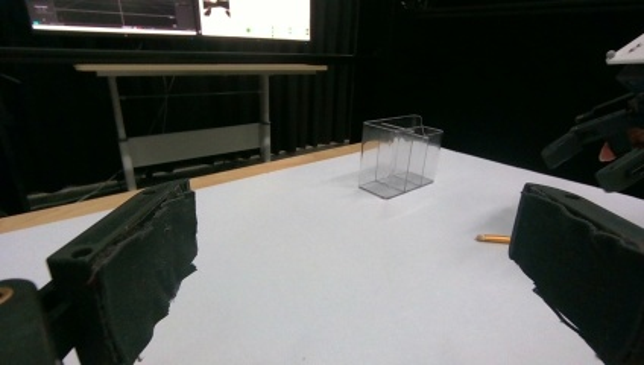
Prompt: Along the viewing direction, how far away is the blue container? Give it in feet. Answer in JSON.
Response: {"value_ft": null}

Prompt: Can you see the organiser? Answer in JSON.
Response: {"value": true}

